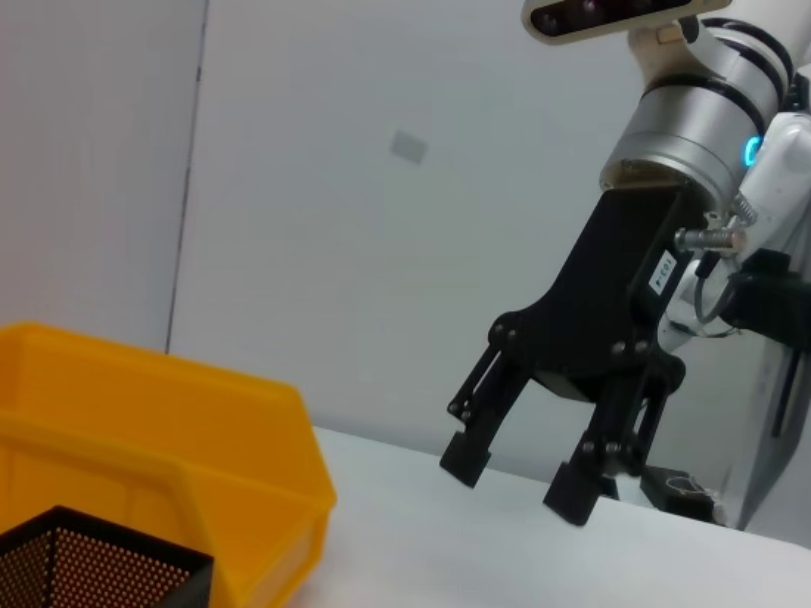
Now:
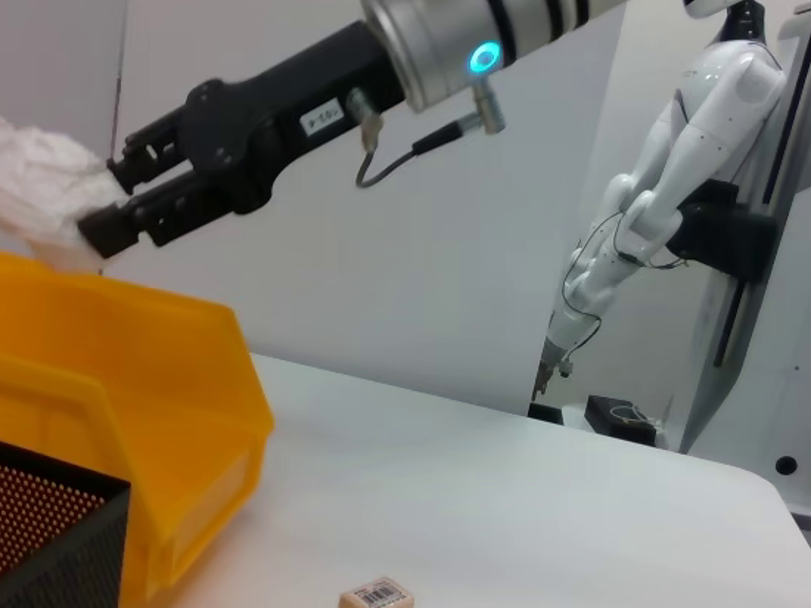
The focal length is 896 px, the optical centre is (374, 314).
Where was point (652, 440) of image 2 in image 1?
[710, 513]
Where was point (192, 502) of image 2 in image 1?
[263, 575]
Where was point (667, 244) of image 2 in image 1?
[720, 313]
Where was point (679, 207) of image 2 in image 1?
[730, 276]
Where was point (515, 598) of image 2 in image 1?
out of view
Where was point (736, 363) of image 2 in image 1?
[794, 434]
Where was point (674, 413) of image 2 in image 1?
[732, 485]
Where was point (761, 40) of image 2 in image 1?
[807, 112]
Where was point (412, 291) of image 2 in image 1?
[465, 366]
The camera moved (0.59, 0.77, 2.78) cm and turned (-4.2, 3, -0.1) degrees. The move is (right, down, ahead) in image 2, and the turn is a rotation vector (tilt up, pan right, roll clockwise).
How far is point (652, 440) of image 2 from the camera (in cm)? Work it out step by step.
Match in image 1: (710, 513)
Lens distortion: small
Without the rotation = (710, 513) rotated by (4.2, -3, 0.1) degrees = (653, 443)
Shift in y = 443 − 440 = 3 px, too small to triangulate
Estimated depth ≈ 207.3 cm
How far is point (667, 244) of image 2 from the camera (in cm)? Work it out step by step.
Match in image 1: (720, 313)
Lens distortion: small
Without the rotation = (720, 313) rotated by (4.2, -3, 0.1) degrees = (668, 248)
Shift in y = 248 − 244 = 4 px, too small to triangulate
Estimated depth ≈ 188.1 cm
